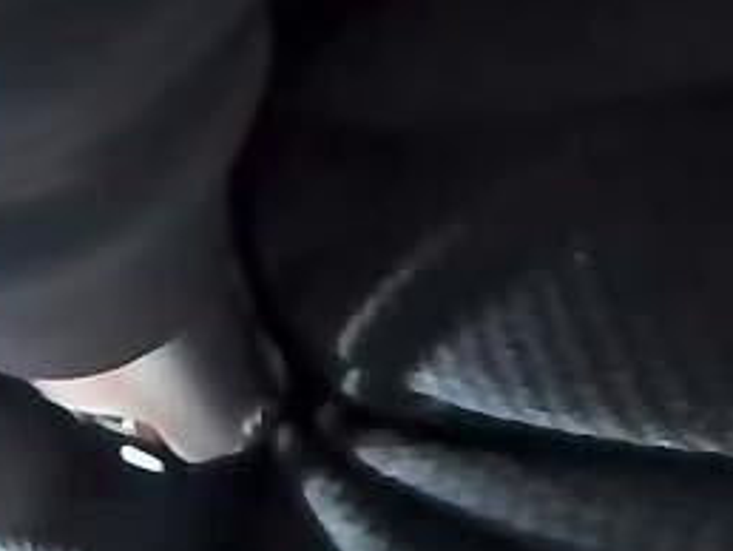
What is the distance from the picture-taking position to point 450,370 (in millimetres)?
75

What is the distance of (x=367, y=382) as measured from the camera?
8.1cm

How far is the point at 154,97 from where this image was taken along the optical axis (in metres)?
0.071

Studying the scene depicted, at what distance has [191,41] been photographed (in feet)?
0.232

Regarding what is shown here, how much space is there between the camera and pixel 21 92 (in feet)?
0.217

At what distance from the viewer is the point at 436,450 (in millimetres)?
80

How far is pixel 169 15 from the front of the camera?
6.9 centimetres

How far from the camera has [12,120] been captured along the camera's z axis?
0.221 ft
